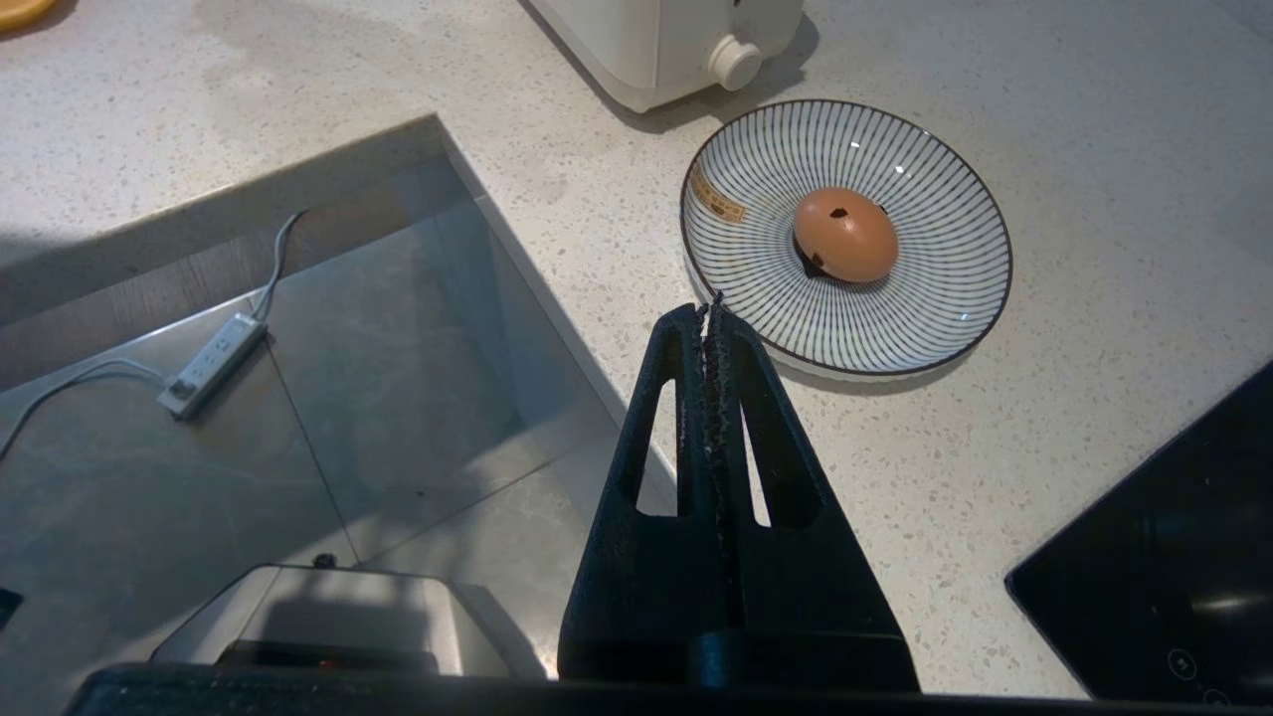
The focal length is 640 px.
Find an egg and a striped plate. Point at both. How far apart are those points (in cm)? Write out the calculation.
Egg: pixel (845, 236), depth ≈ 32.4 cm
Striped plate: pixel (935, 317), depth ≈ 34.7 cm
Difference across the image ≈ 6.9 cm
Depth difference = 34.7 - 32.4 = 2.3 cm
Total distance = √(difference across the image² + depth difference²) = √(6.9² + 2.3²) = 7.3 cm
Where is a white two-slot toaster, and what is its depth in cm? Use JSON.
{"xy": [676, 40], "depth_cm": 34.3}
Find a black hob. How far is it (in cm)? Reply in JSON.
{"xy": [1165, 586], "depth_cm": 29.1}
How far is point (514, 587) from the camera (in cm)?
106.3
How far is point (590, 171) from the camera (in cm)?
38.5
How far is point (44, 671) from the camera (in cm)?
95.7
